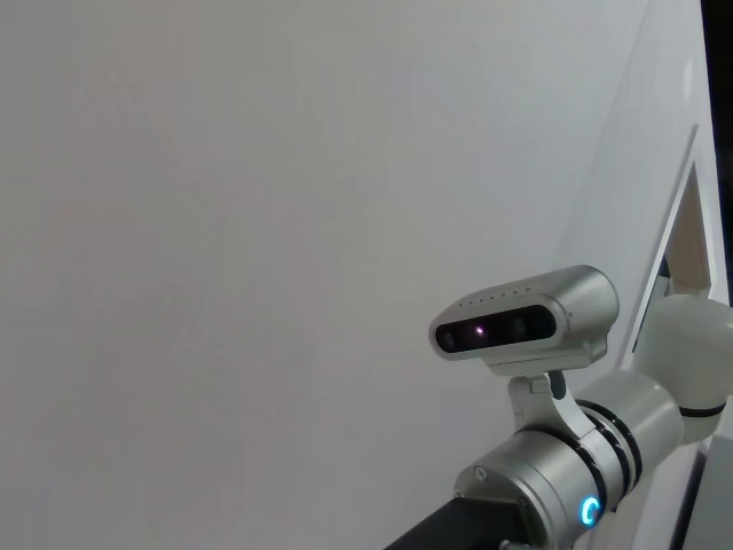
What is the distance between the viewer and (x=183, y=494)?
546 mm

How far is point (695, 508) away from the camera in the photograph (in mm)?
1789

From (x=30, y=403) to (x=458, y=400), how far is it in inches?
21.89

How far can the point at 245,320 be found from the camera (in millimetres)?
557

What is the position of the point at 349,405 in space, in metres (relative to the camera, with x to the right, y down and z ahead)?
(-0.009, 0.127, 0.696)

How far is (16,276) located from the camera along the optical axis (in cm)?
40.7

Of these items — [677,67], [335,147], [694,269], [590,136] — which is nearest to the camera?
[335,147]

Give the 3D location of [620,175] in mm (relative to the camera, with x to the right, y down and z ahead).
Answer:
(419, -164, 1129)

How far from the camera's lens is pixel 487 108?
0.745 m

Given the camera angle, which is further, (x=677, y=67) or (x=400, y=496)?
(x=677, y=67)

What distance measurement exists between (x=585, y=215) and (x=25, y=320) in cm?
82.1

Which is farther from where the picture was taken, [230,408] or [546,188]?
[546,188]

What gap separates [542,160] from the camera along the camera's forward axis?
0.874m

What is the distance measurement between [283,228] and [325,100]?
0.109m

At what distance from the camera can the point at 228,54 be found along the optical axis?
0.483m

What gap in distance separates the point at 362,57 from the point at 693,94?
1.026 metres

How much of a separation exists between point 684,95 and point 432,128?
0.855 meters

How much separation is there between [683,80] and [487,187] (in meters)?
0.729

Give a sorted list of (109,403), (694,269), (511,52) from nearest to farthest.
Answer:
(109,403) → (511,52) → (694,269)

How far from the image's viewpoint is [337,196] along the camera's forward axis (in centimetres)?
60.0

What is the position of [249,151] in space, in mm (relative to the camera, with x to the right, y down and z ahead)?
(-81, -93, 516)

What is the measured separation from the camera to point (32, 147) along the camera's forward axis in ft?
1.307

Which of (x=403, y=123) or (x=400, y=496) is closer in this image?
(x=403, y=123)
